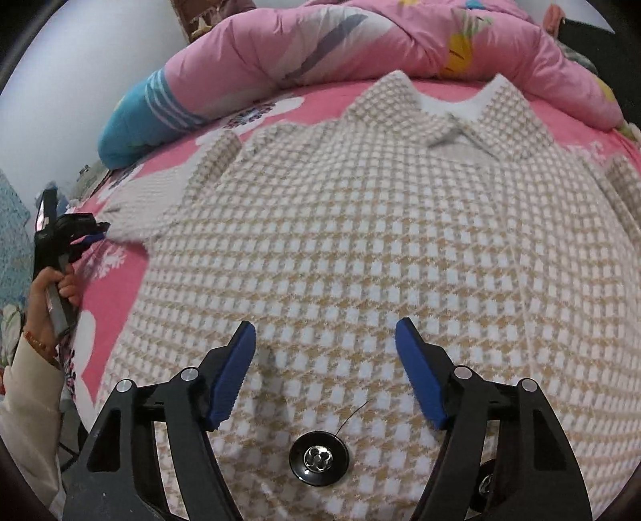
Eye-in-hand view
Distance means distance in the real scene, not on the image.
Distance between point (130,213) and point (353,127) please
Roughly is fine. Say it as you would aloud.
eleven inches
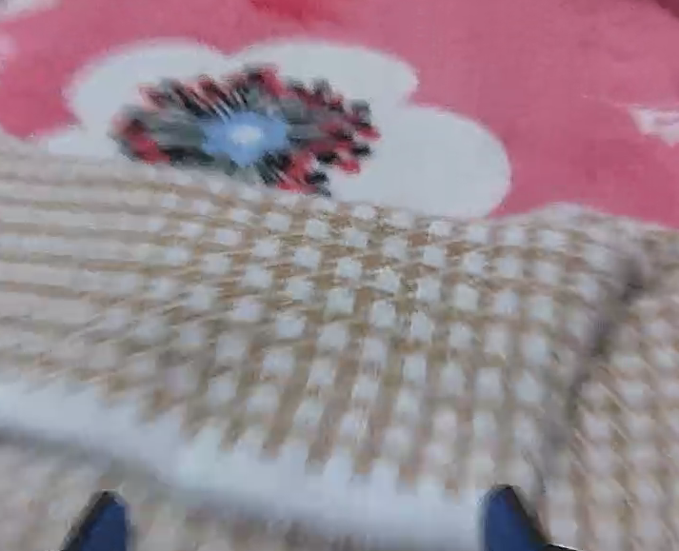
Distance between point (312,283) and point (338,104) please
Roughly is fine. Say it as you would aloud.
seven inches
